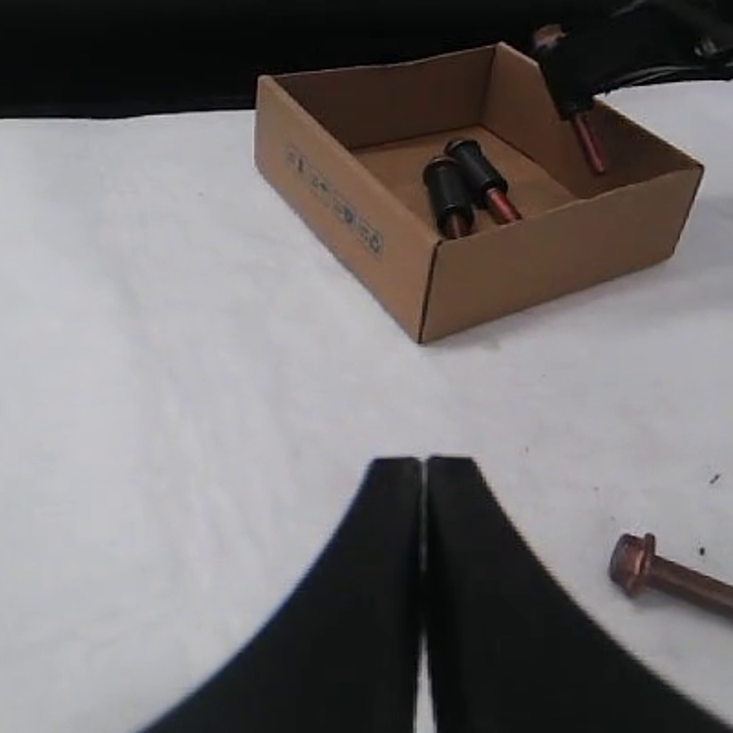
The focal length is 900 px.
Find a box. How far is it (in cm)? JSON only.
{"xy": [386, 128], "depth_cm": 46.9}
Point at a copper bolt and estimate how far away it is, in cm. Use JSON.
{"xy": [635, 567], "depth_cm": 26.6}
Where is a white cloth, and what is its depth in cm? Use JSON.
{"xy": [114, 390], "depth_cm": 30.8}
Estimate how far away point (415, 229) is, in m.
0.327
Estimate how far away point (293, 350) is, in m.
0.336
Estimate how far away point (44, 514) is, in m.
0.265
